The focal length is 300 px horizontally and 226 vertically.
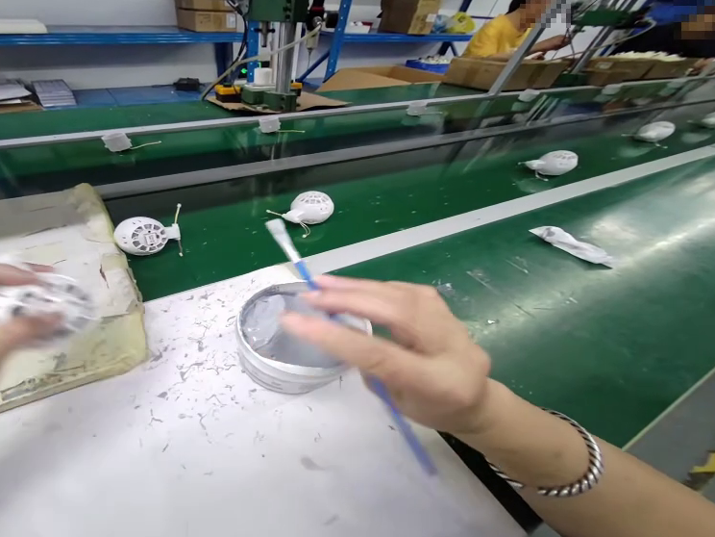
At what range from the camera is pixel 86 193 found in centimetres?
35.4

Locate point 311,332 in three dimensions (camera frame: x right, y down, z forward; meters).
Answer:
(-0.019, 0.036, 0.130)

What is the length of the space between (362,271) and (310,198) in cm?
16.0

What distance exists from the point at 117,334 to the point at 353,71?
226.6 centimetres

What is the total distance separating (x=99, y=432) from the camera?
0.627ft

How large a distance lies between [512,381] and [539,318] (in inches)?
4.85

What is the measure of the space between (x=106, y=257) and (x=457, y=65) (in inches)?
67.40

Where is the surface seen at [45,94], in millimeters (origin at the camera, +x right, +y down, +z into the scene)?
(-1765, -1360, 1250)

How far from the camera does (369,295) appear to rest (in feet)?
0.490

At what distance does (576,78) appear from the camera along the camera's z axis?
1635 mm

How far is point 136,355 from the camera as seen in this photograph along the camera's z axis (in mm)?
223

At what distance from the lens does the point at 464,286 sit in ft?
1.451

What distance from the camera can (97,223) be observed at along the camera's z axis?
0.992 feet

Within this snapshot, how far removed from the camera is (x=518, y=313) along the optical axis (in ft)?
1.414

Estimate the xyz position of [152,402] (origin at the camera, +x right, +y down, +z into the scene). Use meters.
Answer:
(-0.165, 0.149, 0.217)

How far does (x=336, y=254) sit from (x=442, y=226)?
198 millimetres

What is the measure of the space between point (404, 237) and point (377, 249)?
60 millimetres

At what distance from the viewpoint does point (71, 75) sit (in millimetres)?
1400
